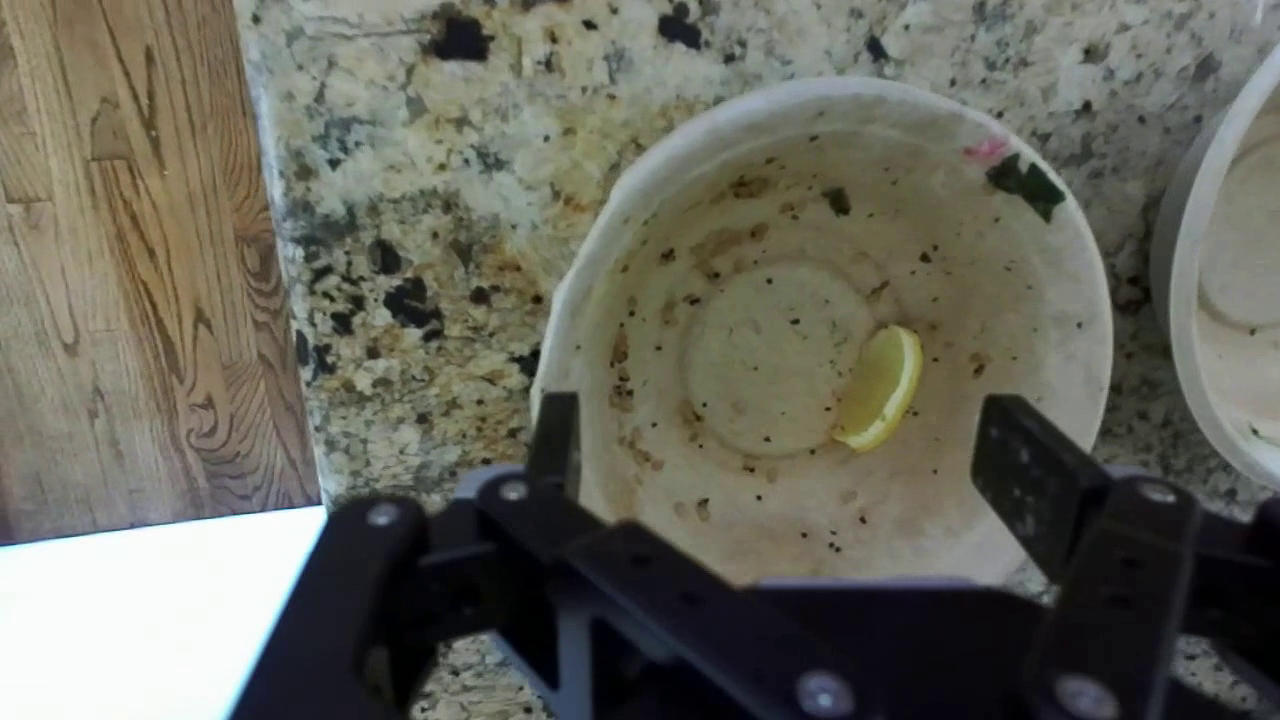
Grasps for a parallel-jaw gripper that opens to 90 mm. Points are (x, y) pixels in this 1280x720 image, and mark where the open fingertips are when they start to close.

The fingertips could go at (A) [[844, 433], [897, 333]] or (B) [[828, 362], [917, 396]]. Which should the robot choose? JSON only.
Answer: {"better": "B", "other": "too_narrow"}

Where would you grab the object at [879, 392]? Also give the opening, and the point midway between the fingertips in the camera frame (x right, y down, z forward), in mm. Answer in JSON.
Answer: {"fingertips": [[840, 460], [908, 308]], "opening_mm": 69, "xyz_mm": [96, 10, 307]}

